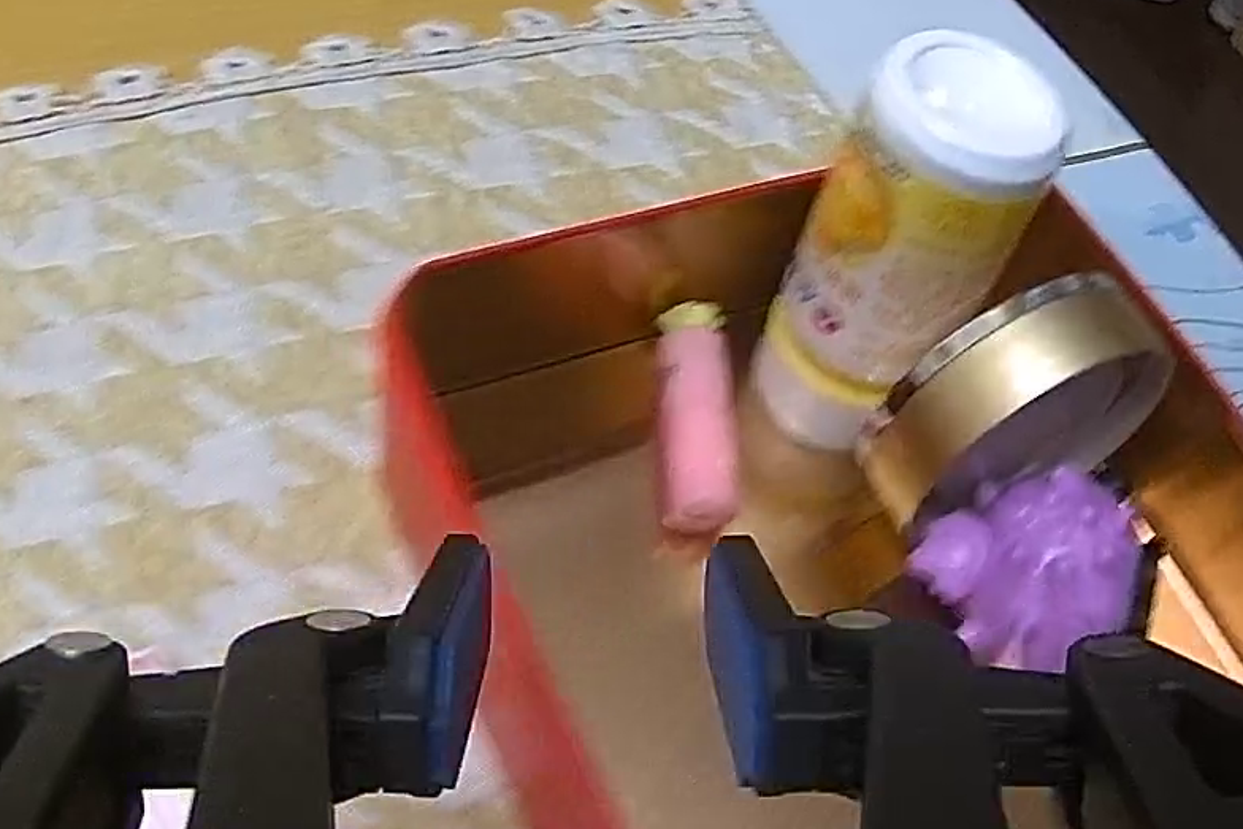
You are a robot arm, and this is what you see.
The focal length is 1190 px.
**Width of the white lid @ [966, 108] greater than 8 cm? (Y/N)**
N

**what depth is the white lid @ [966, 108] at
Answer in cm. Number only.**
23.6

